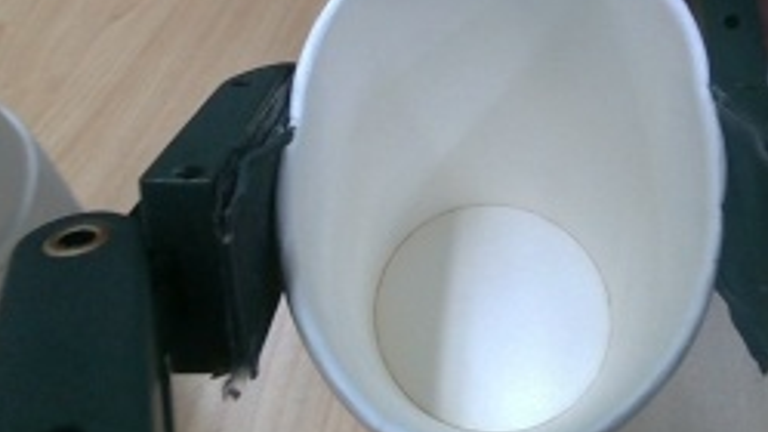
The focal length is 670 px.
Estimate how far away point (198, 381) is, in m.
0.23
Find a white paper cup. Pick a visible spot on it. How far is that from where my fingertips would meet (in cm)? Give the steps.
Where the fingertips would meet: pixel (508, 162), depth ~ 11.2 cm
White paper cup: pixel (504, 177), depth ~ 14.3 cm
Forward = object depth - fingertip depth = 14.3 - 11.2 = 3.1 cm
Right of the fingertips ~ 0.2 cm
Down from the fingertips ~ 0.5 cm
Straight-line distance = sqrt(forward**2 + right**2 + down**2) = sqrt(3.1**2 + 0.2**2 + 0.5**2) = 3.1 cm
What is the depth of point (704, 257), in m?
0.09
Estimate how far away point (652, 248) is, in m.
0.11
